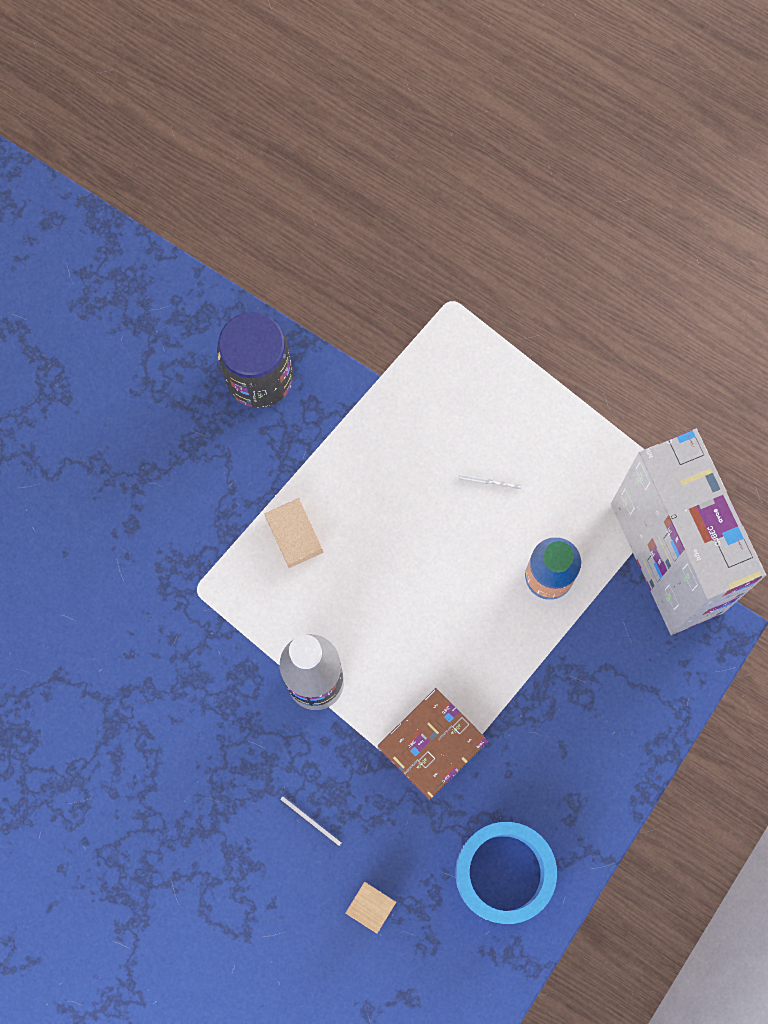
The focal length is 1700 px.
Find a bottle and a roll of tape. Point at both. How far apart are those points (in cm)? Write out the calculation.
Bottle: pixel (312, 671), depth ≈ 162.1 cm
Roll of tape: pixel (543, 861), depth ≈ 172.1 cm
Offset across the image ≈ 30.6 cm
Depth offset = 172.1 − 162.1 = 10.0 cm
Distance = √(offset across the image² + depth offset²) = √(30.6² + 10.0²) = 32.2 cm
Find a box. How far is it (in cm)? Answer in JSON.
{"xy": [685, 532], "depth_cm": 162.1}
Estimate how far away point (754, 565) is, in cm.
161.3
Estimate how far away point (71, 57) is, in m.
2.686
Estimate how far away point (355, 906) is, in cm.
171.0
